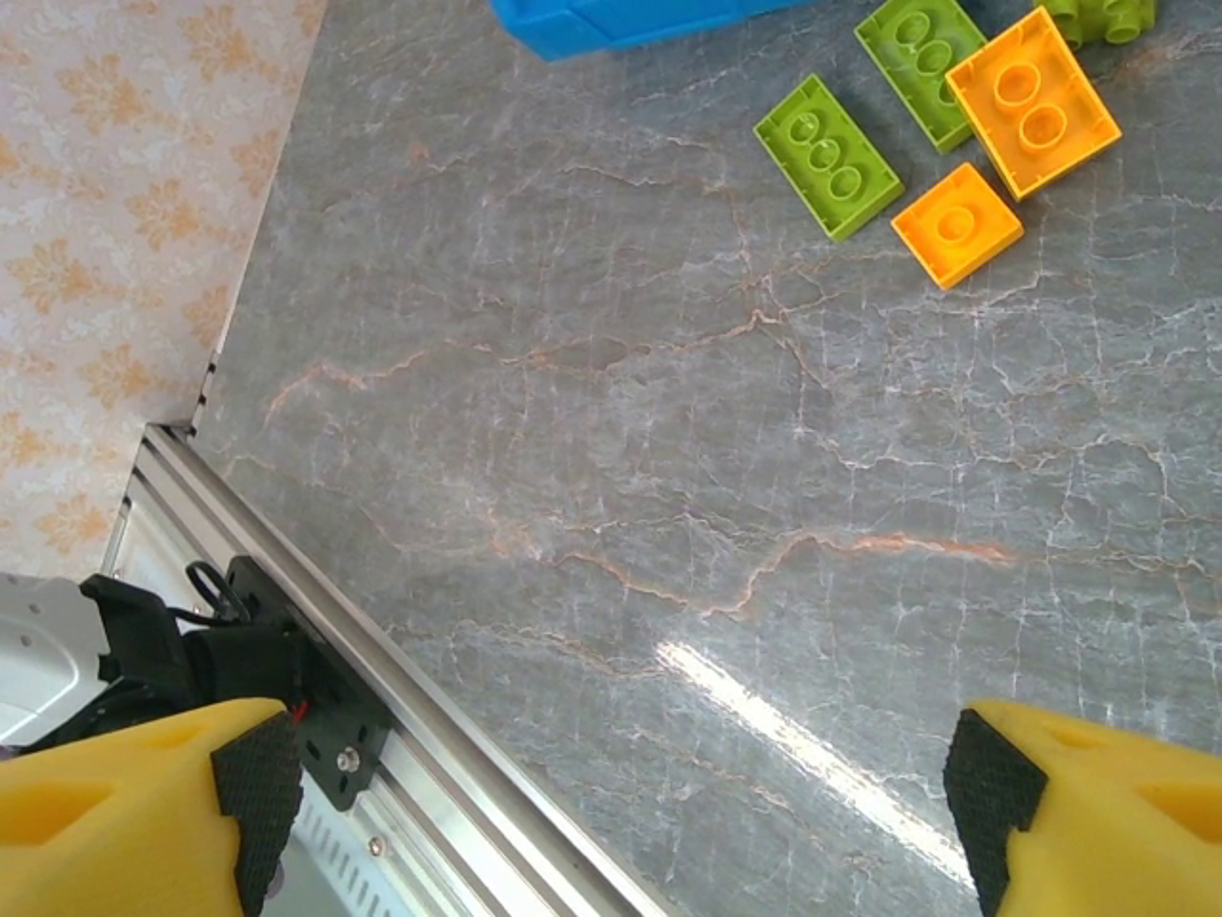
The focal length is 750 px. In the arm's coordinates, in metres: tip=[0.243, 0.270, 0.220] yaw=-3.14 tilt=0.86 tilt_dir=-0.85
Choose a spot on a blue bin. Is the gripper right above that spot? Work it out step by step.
Blue bin: pixel (558, 29)
Where the gripper would land: (980, 629)
Offset right in the picture: about -0.150 m
Offset up in the picture: about 0.266 m
Picture right, in the arm's axes = (cos(yaw), sin(yaw)) = (cos(-3.14), sin(-3.14)) = (-1.000, -0.002)
Picture up, in the arm's axes = (-sin(yaw), cos(yaw)) = (0.002, -1.000)
Move = offset right * picture right + offset up * picture up = -0.150 * (-1.000, -0.002) + 0.266 * (0.002, -1.000) = (0.151, -0.266) m
New position = tip + move = (0.243, 0.270) + (0.151, -0.266) = (0.394, 0.004) m
Distance to move = sqrt(0.151^2 + (-0.266)^2) = 0.306 m
Lined up (within 0.02 m)? 0.306 >= 0.02, so no
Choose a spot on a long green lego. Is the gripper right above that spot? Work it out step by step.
Long green lego: pixel (833, 167)
Where the gripper would land: (980, 629)
Offset right in the picture: about -0.038 m
Offset up in the picture: about 0.175 m
Picture right, in the arm's axes = (cos(yaw), sin(yaw)) = (cos(-3.14), sin(-3.14)) = (-1.000, -0.002)
Picture up, in the arm's axes = (-sin(yaw), cos(yaw)) = (0.002, -1.000)
Move = offset right * picture right + offset up * picture up = -0.038 * (-1.000, -0.002) + 0.175 * (0.002, -1.000) = (0.038, -0.175) m
New position = tip + move = (0.243, 0.270) + (0.038, -0.175) = (0.281, 0.095) m
Distance to move = sqrt(0.038^2 + (-0.175)^2) = 0.179 m
Lined up (within 0.02 m)? 0.179 >= 0.02, so no
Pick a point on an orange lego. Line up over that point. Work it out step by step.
Orange lego: pixel (1024, 94)
Where the gripper would land: (980, 629)
Offset right in the picture: about 0.031 m
Offset up in the picture: about 0.172 m
Picture right, in the arm's axes = (cos(yaw), sin(yaw)) = (cos(-3.14), sin(-3.14)) = (-1.000, -0.002)
Picture up, in the arm's axes = (-sin(yaw), cos(yaw)) = (0.002, -1.000)
Move = offset right * picture right + offset up * picture up = 0.031 * (-1.000, -0.002) + 0.172 * (0.002, -1.000) = (-0.031, -0.172) m
New position = tip + move = (0.243, 0.270) + (-0.031, -0.172) = (0.212, 0.098) m
Distance to move = sqrt((-0.031)^2 + (-0.172)^2) = 0.175 m
Lined up before the move (within 0.02 m)? 0.175 >= 0.02, so no
